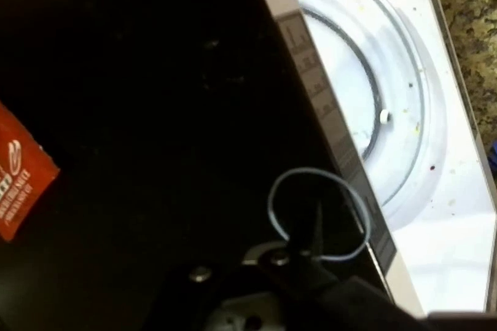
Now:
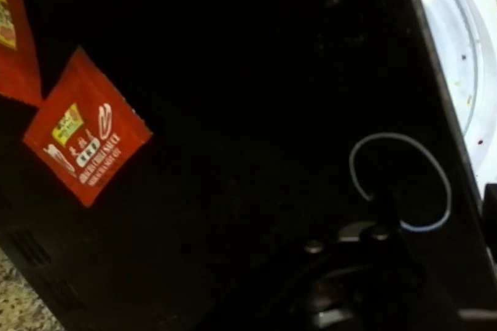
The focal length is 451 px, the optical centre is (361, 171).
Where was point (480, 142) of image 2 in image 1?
[432, 167]
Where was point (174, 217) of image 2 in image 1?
[91, 251]
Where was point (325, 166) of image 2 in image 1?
[224, 202]
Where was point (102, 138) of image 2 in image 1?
[14, 174]
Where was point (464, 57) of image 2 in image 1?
[410, 85]
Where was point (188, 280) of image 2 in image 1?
[112, 315]
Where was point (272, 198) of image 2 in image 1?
[179, 233]
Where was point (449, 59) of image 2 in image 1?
[396, 87]
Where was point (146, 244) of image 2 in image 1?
[68, 278]
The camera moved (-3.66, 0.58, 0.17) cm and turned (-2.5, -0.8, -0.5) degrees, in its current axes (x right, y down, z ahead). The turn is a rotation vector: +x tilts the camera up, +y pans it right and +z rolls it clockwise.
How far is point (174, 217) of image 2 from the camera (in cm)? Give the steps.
In image 1: (91, 251)
Lens distortion: small
With the camera's turn undone = (91, 251) rotated by (2.5, 0.8, 0.5) degrees = (101, 228)
Disparity in x = 101 - 174 = -73 px
Pixels from centre = 101 - 361 = -260 px
Depth = (focal length * move right - pixels from centre * move ahead) / disparity = (451 * (-3.66) - (-260) * 0.17) / (-73) = (-1650.66 - (-44.2)) / (-73) = -1606.46 / (-73) = 22.0 cm
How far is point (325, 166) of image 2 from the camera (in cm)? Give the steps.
In image 1: (224, 202)
Lens distortion: small
With the camera's turn undone = (224, 202) rotated by (2.5, 0.8, 0.5) degrees = (231, 181)
Disparity in x = 231 - 325 = -94 px
Pixels from centre = 231 - 361 = -130 px
Depth = (focal length * move right - pixels from centre * move ahead) / disparity = (451 * (-3.66) - (-130) * 0.17) / (-94) = (-1650.66 - (-22.1)) / (-94) = -1628.56 / (-94) = 17.3 cm
